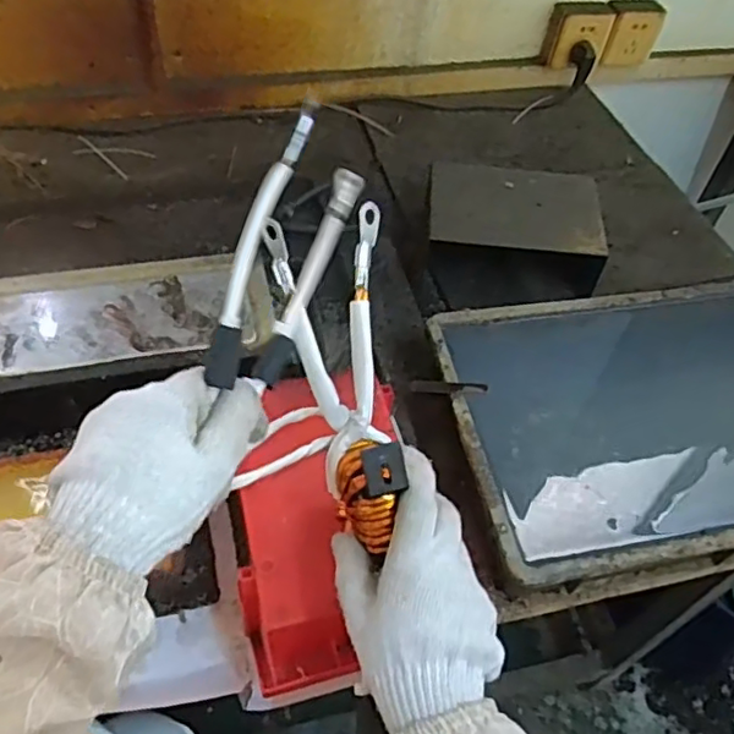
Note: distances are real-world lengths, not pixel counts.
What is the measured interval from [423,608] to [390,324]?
1.525 feet

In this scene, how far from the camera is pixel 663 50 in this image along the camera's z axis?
3.894 ft

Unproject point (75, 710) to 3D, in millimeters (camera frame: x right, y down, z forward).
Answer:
(-124, 145, 301)

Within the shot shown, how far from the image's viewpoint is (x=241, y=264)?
35.6 centimetres

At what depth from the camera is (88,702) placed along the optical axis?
306 millimetres

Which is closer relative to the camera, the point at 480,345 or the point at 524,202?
the point at 480,345

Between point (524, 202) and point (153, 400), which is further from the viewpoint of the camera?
point (524, 202)

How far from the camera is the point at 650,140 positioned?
4.633 ft

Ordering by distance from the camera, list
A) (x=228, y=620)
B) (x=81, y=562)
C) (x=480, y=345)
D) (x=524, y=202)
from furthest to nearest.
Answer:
(x=524, y=202) > (x=480, y=345) > (x=228, y=620) > (x=81, y=562)

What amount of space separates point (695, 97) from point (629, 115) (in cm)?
12.0

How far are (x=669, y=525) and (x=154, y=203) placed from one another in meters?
0.695

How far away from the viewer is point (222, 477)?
0.342 m

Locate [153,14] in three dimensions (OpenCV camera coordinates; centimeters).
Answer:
(-28.4, -46.9, 94.7)

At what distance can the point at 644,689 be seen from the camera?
1319 millimetres

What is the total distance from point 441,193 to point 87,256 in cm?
41.6

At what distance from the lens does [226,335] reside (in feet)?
1.174

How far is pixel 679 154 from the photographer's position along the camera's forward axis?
140.9 cm

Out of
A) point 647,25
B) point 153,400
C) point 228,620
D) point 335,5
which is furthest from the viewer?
point 647,25

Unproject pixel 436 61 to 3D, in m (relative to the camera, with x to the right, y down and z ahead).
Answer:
(0.108, -0.478, 1.116)

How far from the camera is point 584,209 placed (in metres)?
0.850

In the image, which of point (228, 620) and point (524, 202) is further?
point (524, 202)

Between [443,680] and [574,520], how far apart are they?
27.2cm

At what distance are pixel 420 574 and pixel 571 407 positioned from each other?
0.358m
